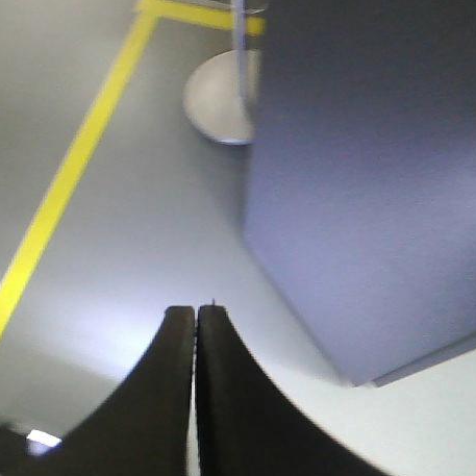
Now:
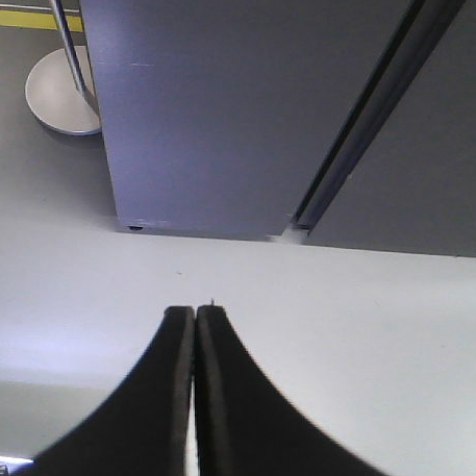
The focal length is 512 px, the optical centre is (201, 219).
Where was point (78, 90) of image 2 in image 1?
[237, 97]
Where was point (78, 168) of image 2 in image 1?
[223, 178]
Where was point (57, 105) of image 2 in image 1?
[213, 111]
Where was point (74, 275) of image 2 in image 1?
[199, 288]
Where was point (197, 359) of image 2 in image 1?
on the gripper
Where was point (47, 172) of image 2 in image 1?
[192, 177]
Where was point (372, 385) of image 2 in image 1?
out of view
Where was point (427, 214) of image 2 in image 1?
out of view
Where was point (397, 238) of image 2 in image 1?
out of view
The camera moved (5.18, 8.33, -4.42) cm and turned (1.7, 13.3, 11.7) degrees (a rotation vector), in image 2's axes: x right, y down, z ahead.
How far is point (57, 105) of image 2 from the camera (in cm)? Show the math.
In image 1: (213, 111)
Lens distortion: small
Without the rotation = (213, 111) rotated by (-1.7, -13.3, -11.7) degrees = (72, 136)
Parallax in y = 136 - 105 = 31 px
Pixels from centre = 136 - 219 = -83 px
Depth = (focal length × move down - pixels from centre × move ahead) / parallax = (512 × 8.33 - (-83) × (-4.42)) / 31 = (4264.96 - 366.86) / 31 = 3898.1 / 31 = 125.7 cm
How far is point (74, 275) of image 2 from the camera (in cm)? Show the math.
In image 1: (199, 288)
Lens distortion: small
Without the rotation = (199, 288) rotated by (-1.7, -13.3, -11.7) degrees = (95, 317)
Parallax in y = 317 - 275 = 42 px
Pixels from centre = 317 - 219 = 98 px
Depth = (focal length × move down - pixels from centre × move ahead) / parallax = (512 × 8.33 - 98 × (-4.42)) / 42 = (4264.96 - (-433.16)) / 42 = 4698.12 / 42 = 111.9 cm
